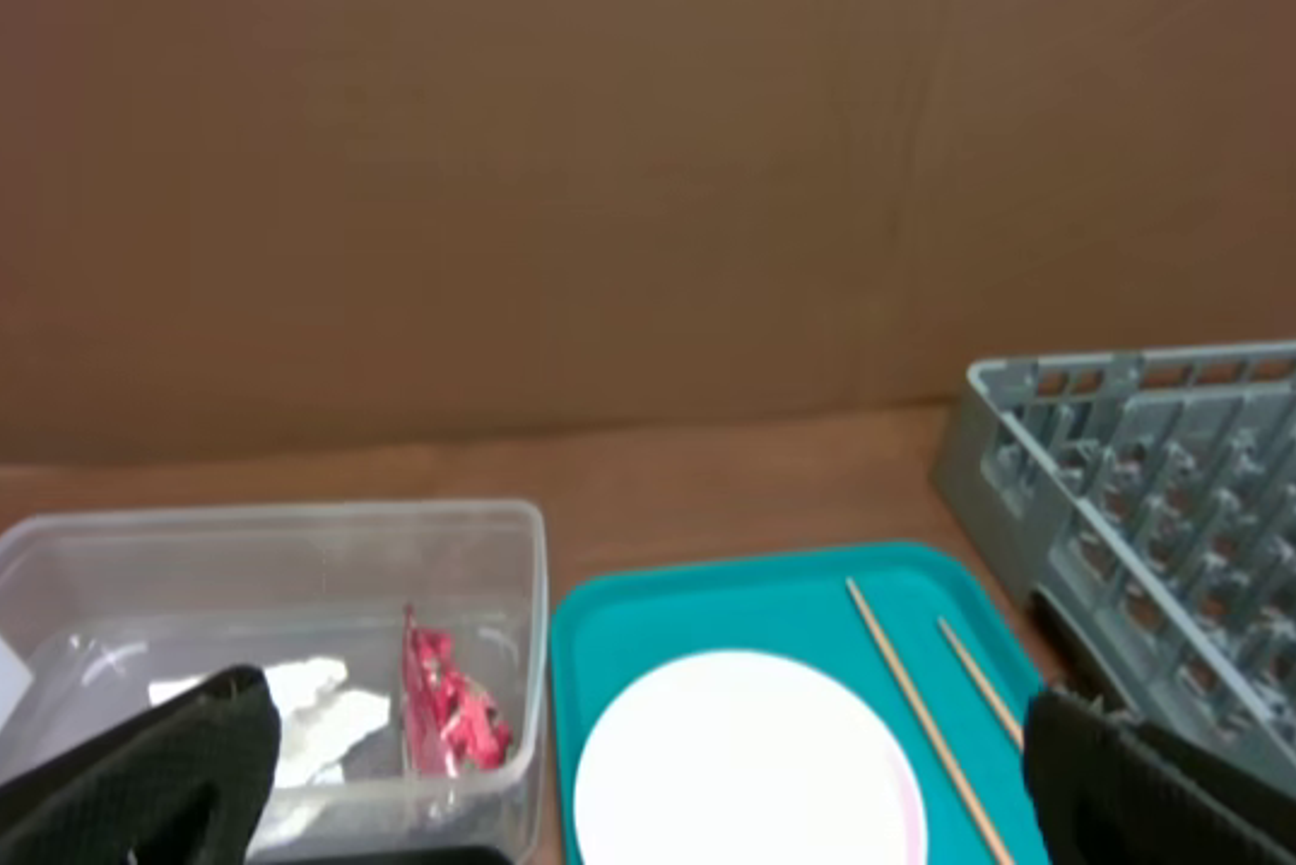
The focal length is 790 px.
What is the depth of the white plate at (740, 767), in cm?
44.3
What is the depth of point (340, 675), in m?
0.453
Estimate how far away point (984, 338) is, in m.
0.710
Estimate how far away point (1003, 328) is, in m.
0.707
